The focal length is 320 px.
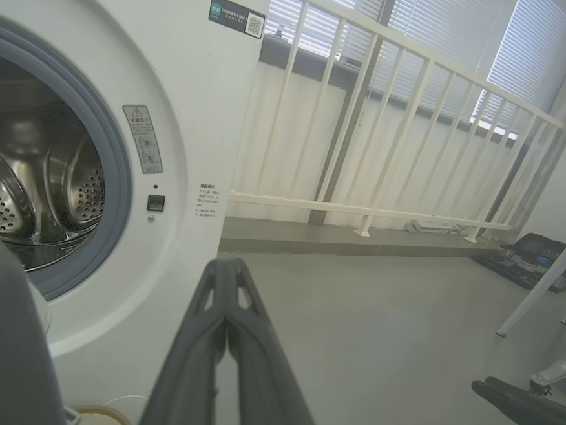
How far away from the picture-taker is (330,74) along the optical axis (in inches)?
55.65

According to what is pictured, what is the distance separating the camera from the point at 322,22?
1.29 metres

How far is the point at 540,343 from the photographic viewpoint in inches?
54.55

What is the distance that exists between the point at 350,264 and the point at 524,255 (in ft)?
4.83

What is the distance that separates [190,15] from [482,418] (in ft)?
3.64

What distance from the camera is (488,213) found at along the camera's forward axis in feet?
8.05

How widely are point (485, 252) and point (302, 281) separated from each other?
5.187 feet

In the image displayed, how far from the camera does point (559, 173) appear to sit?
8.621 feet

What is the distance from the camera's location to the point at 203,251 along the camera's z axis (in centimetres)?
43.5

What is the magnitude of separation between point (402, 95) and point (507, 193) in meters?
1.39

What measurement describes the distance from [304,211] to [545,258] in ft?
5.43

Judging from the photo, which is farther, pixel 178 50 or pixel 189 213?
pixel 189 213

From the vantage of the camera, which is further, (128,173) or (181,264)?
(181,264)

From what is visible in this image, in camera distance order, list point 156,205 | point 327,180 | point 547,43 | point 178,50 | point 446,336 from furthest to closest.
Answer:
1. point 547,43
2. point 327,180
3. point 446,336
4. point 156,205
5. point 178,50

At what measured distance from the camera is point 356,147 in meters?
1.61

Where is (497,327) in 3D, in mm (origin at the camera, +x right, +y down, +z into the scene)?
(864, 468, 1420)

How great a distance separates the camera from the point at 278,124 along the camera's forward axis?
1416 millimetres

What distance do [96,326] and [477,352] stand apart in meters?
1.24

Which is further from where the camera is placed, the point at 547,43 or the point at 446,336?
the point at 547,43

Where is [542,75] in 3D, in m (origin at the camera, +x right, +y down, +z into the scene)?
(1.689, -0.900, 2.286)

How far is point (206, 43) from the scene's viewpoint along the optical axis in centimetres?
33.6

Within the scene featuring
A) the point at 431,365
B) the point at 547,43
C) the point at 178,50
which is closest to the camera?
the point at 178,50

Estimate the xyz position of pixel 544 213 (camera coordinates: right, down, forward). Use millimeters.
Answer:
(1953, 9, 2666)
